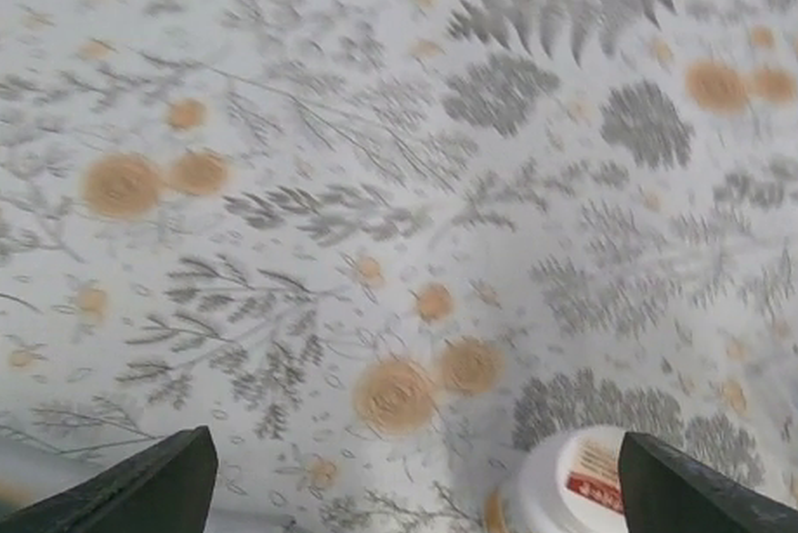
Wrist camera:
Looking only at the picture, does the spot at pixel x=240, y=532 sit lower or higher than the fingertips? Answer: Lower
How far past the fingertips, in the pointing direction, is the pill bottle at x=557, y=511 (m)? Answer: Around 0.044 meters
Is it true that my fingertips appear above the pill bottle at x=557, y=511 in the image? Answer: Yes
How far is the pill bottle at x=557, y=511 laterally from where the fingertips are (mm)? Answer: 48 millimeters right
